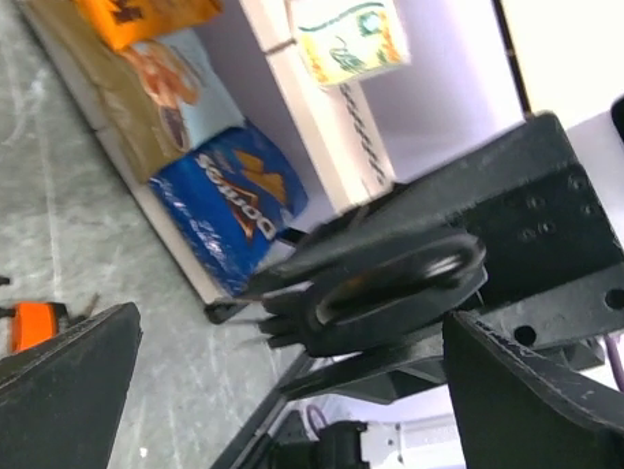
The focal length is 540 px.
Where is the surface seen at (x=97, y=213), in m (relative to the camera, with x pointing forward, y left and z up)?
(0.540, 0.217, 0.021)

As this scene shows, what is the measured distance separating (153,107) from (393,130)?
38.6 cm

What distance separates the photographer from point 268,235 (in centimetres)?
65.9

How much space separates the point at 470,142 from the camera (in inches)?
31.18

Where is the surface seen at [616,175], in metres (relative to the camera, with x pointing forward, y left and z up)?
(0.194, -0.111, 0.021)

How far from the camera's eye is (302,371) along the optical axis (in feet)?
2.79

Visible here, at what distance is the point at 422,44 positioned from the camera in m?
0.77

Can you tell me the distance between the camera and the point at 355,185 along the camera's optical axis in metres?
0.57

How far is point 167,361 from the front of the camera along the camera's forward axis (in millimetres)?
570

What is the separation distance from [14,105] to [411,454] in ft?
1.75

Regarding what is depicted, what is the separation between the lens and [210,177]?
25.46 inches

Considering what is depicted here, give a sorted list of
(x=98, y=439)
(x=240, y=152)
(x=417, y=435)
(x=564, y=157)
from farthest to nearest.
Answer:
(x=240, y=152) → (x=417, y=435) → (x=564, y=157) → (x=98, y=439)

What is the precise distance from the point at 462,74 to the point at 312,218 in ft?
1.05

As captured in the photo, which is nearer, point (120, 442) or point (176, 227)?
point (120, 442)

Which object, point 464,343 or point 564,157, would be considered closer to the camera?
point 464,343

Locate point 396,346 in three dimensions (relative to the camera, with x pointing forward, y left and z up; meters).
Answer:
(0.157, -0.025, -0.033)

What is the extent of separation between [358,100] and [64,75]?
34.9cm

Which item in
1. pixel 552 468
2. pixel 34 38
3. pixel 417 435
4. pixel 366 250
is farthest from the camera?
pixel 417 435

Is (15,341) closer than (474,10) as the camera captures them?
Yes

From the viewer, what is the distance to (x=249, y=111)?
33.24 inches

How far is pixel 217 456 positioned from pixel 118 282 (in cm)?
23.2

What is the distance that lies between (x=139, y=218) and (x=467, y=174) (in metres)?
0.48

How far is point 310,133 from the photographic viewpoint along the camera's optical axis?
0.51 metres
